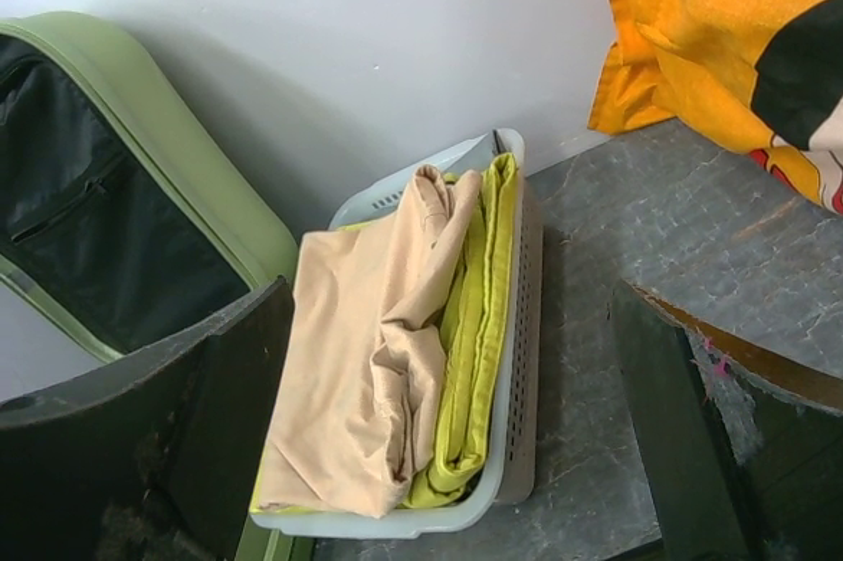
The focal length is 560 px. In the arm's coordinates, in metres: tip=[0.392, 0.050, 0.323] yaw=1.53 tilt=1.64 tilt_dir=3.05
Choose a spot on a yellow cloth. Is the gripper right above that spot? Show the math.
Yellow cloth: at (475, 322)
Going straight down, the gripper lands at: (776, 551)
Gap right in the picture ≈ -0.118 m
Gap up in the picture ≈ 0.139 m
Picture right, in the arm's axes = (cos(yaw), sin(yaw)) = (cos(1.53), sin(1.53)) = (0.041, 0.999)
Picture up, in the arm's axes = (-sin(yaw), cos(yaw)) = (-0.999, 0.041)
Move = gap right · picture right + gap up · picture up = -0.118 · (0.041, 0.999) + 0.139 · (-0.999, 0.041) = (-0.144, -0.112) m
Target = tip + move = (0.392, 0.050) + (-0.144, -0.112) = (0.248, -0.062) m
Distance to move = √((-0.144)² + (-0.112)²) = 0.182 m
Lined up (within 0.02 m)? 0.182 ≥ 0.02, so no
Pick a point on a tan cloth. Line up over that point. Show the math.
Tan cloth: at (360, 394)
Going straight down, the gripper lands at: (776, 551)
Gap right in the picture ≈ -0.216 m
Gap up in the picture ≈ 0.111 m
Picture right, in the arm's axes = (cos(yaw), sin(yaw)) = (cos(1.53), sin(1.53)) = (0.041, 0.999)
Picture up, in the arm's axes = (-sin(yaw), cos(yaw)) = (-0.999, 0.041)
Move = gap right · picture right + gap up · picture up = -0.216 · (0.041, 0.999) + 0.111 · (-0.999, 0.041) = (-0.120, -0.211) m
Target = tip + move = (0.392, 0.050) + (-0.120, -0.211) = (0.272, -0.161) m
Distance to move = √((-0.120)² + (-0.211)²) = 0.243 m
Already lined up (within 0.02 m)? 0.243 ≥ 0.02, so no
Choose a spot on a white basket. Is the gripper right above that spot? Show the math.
White basket: at (507, 445)
Going straight down, the gripper lands at: (776, 551)
Gap right in the picture ≈ -0.116 m
Gap up in the picture ≈ 0.059 m
Picture right, in the arm's axes = (cos(yaw), sin(yaw)) = (cos(1.53), sin(1.53)) = (0.041, 0.999)
Picture up, in the arm's axes = (-sin(yaw), cos(yaw)) = (-0.999, 0.041)
Move = gap right · picture right + gap up · picture up = -0.116 · (0.041, 0.999) + 0.059 · (-0.999, 0.041) = (-0.064, -0.113) m
Target = tip + move = (0.392, 0.050) + (-0.064, -0.113) = (0.328, -0.063) m
Distance to move = √((-0.064)² + (-0.113)²) = 0.130 m
Lined up (within 0.02 m)? 0.130 ≥ 0.02, so no
